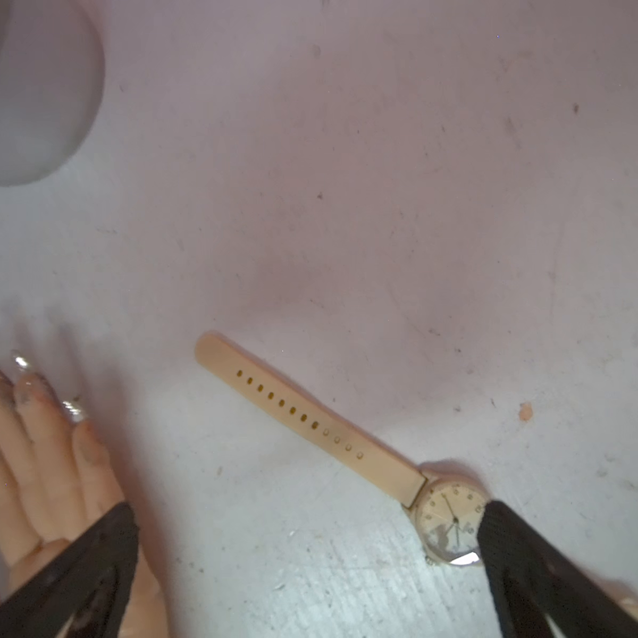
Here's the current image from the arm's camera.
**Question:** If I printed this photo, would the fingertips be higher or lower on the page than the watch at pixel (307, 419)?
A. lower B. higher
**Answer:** A.

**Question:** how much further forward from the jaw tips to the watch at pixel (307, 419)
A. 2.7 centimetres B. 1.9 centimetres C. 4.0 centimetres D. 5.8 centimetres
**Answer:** D.

